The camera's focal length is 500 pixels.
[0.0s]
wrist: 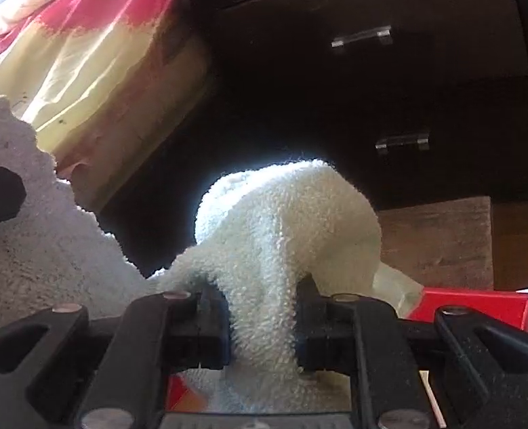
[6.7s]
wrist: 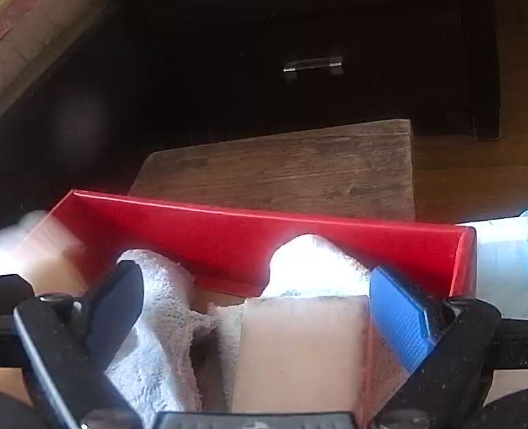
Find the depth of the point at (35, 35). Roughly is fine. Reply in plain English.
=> About 576 millimetres from the camera.
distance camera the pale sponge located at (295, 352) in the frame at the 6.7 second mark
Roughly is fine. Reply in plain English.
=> Depth: 213 millimetres.
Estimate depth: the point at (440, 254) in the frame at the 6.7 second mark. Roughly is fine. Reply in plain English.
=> The depth is 233 millimetres.
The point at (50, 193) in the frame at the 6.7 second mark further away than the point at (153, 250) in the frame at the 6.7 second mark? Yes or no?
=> Yes.
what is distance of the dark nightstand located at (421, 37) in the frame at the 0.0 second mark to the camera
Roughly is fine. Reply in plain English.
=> Looks like 636 millimetres.
